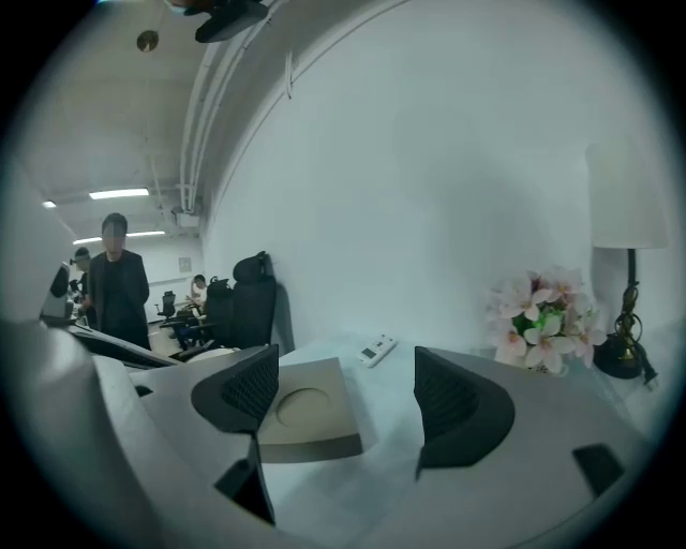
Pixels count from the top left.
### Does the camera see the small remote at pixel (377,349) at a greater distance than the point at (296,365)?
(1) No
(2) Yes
2

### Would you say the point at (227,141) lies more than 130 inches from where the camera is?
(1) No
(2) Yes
1

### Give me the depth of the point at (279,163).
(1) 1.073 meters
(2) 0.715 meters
2

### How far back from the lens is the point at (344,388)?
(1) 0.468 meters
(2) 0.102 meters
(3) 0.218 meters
3

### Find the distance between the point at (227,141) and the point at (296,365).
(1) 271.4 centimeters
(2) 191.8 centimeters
1

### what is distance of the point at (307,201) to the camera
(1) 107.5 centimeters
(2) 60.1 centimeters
2

